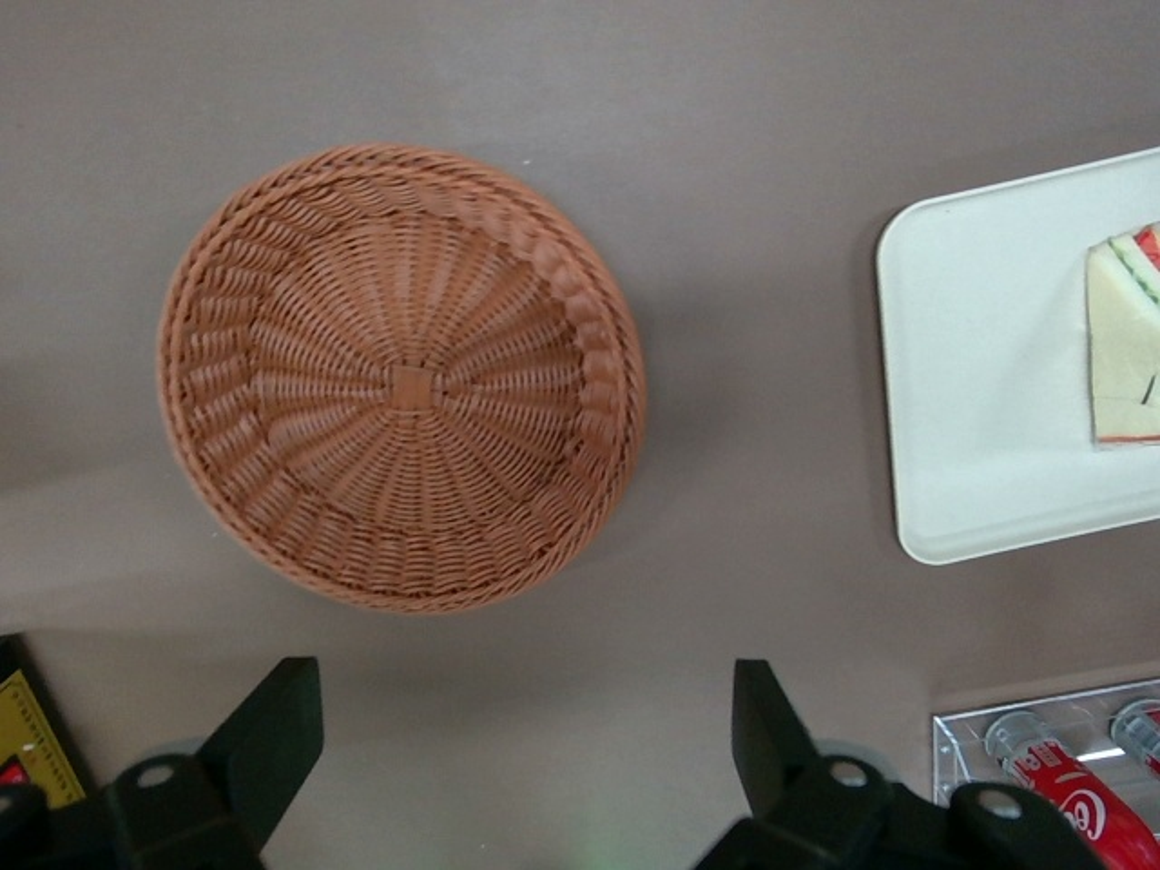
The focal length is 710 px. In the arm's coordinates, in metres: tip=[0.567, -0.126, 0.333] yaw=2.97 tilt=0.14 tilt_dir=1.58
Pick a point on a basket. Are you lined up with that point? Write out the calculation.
Basket: pixel (401, 367)
Spot straight below the gripper: (551, 383)
Offset right in the image ≈ -0.098 m
Offset up in the image ≈ 0.013 m
Image right, in the arm's axes = (cos(yaw), sin(yaw)) = (cos(2.97), sin(2.97)) = (-0.985, 0.171)
Image up, in the arm's axes = (-sin(yaw), cos(yaw)) = (-0.171, -0.985)
Move = offset right × image right + offset up × image up = -0.098 × (-0.985, 0.171) + 0.013 × (-0.171, -0.985) = (0.094, -0.030) m
Target = tip + move = (0.567, -0.126) + (0.094, -0.030) = (0.661, -0.156) m
Length of the move = √(0.094² + (-0.030)²) = 0.099 m
Lined up (within 0.02 m)? 0.099 ≥ 0.02, so no
